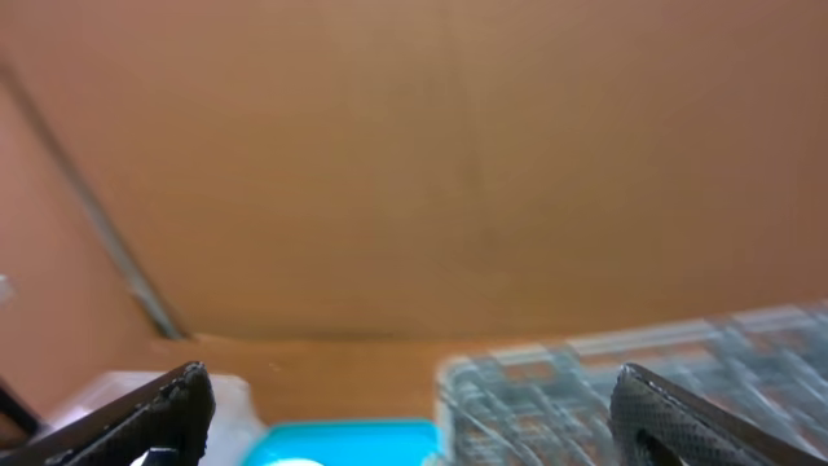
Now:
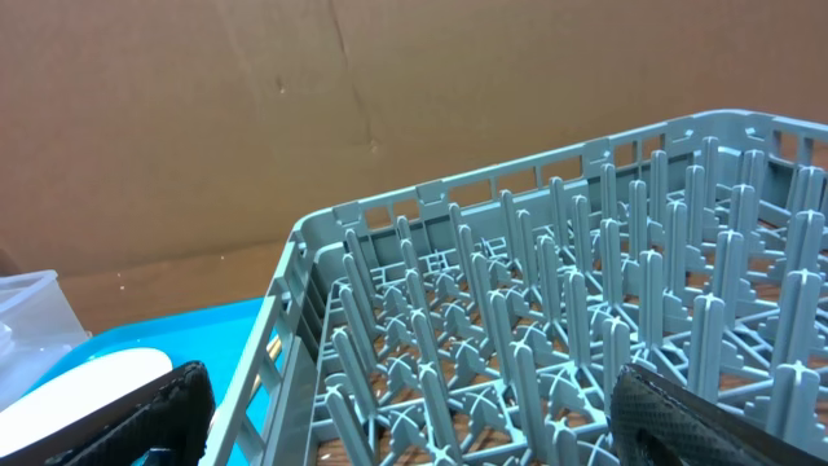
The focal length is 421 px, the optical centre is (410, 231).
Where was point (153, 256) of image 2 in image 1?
[296, 335]
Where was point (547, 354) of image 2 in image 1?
out of view
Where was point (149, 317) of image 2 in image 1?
[307, 414]
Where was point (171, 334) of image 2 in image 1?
[331, 444]
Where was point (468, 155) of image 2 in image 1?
[593, 296]
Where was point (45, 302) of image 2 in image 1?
[242, 411]
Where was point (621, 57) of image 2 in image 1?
[763, 232]
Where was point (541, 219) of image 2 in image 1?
hidden
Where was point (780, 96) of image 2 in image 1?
out of view
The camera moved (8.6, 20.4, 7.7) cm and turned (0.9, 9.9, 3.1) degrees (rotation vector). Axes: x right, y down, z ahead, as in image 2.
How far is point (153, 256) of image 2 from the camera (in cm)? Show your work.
Match in image 1: (296, 335)
Lens distortion: small
Without the rotation = (296, 335) rotated by (-0.9, -9.9, -3.1) degrees = (219, 357)
Parallax in y = 357 - 256 = 101 px
Pixels from centre = 357 - 231 = 126 px
Depth = (focal length * move down - pixels from centre * move ahead) / parallax = (421 * 20.4 - 126 * 7.7) / 101 = (8588.4 - 970.2) / 101 = 7618.2 / 101 = 75.4 cm
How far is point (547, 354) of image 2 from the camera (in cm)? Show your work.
Match in image 1: out of view, so can't triangulate
Depth: about 31.1 cm
